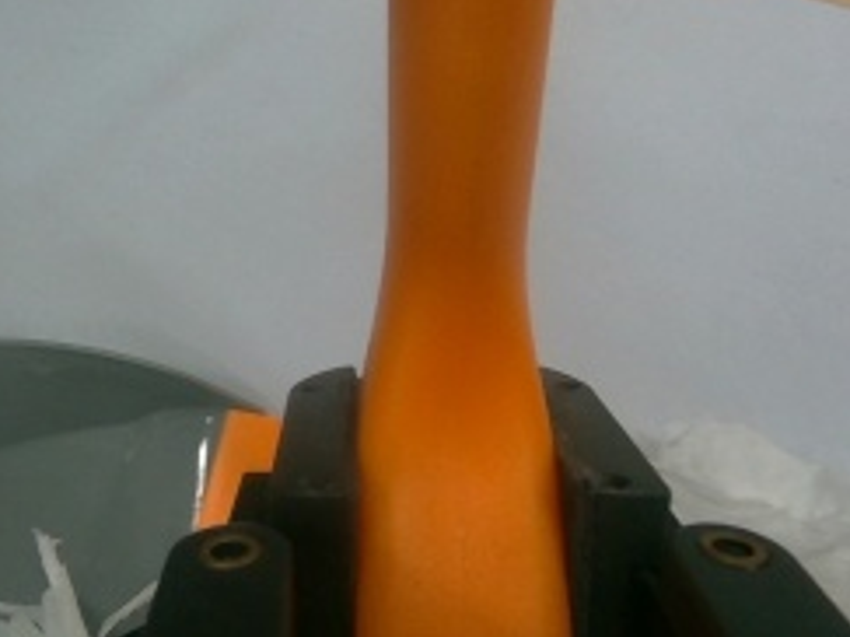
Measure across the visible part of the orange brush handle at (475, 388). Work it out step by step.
Real span: about 2.2 cm
Endpoints: (362, 388), (540, 388)
Span in the image = 540 - 362 = 178 px
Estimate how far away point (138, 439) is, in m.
0.198
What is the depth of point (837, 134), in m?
0.214
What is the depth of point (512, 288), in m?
0.105
